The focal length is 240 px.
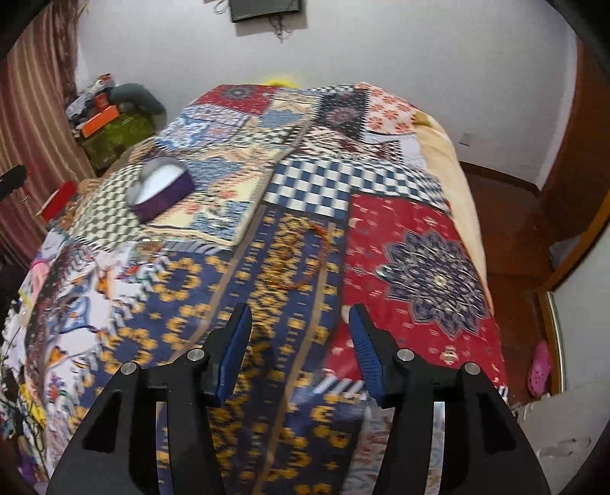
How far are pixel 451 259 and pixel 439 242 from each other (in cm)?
2.3

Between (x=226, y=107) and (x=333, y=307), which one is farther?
(x=226, y=107)

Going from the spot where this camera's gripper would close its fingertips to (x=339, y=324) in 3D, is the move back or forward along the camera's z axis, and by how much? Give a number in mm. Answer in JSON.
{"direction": "forward", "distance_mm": 22}

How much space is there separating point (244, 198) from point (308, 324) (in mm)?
150

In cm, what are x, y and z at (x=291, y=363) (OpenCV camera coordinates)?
(-0.4, 6.8, 13.3)

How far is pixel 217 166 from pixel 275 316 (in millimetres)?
259

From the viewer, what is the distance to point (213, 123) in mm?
527

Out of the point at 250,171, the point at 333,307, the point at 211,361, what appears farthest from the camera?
the point at 250,171

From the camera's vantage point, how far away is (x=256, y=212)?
0.747ft

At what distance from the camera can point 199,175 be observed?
1.009ft

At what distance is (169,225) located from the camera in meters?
0.211

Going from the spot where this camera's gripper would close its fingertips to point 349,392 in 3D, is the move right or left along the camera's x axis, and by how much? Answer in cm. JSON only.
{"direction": "right", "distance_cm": 3.2}

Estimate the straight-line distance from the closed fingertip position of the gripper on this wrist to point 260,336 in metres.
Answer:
0.027

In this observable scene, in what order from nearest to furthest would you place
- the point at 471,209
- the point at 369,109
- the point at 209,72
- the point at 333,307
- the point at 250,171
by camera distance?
1. the point at 333,307
2. the point at 250,171
3. the point at 471,209
4. the point at 369,109
5. the point at 209,72

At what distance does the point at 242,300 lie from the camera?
15.9cm

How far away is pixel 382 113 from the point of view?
19.81 inches

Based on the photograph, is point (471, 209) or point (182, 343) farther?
point (471, 209)

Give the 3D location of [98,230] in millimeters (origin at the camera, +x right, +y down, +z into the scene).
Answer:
(-305, -34, 265)

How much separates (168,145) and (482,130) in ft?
5.630

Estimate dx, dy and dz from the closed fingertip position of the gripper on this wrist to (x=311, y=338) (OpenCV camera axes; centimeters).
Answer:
(0.8, 1.8, 1.3)

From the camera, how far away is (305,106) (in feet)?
1.961

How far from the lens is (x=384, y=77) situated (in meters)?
0.994

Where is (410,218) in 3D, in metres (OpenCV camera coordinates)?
(0.121, -0.036, 0.232)

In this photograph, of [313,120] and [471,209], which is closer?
[471,209]

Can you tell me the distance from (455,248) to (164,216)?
308 millimetres

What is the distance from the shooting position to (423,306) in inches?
6.28

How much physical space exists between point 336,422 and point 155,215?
30.4 cm
